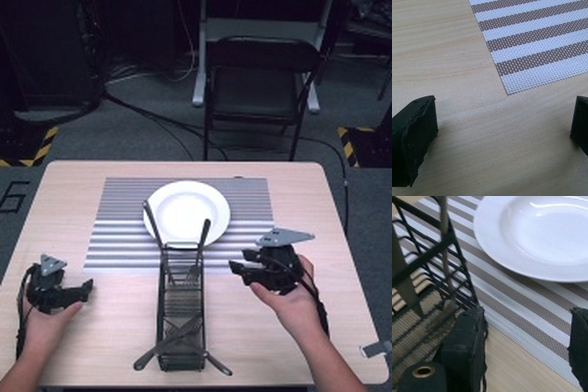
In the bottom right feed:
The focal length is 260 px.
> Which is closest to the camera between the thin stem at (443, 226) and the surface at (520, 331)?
The thin stem at (443, 226)
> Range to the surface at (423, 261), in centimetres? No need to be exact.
14 cm
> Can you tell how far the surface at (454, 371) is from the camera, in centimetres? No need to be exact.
7 cm
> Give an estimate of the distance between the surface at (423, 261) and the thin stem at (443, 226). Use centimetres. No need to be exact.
2 cm
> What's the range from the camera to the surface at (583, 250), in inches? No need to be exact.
12 in
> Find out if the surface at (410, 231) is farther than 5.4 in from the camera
Yep
